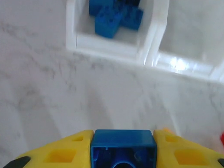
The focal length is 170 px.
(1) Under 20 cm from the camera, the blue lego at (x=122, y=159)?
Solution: yes
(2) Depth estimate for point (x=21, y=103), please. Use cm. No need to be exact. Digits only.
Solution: 26
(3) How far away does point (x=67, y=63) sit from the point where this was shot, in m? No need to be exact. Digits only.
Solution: 0.28
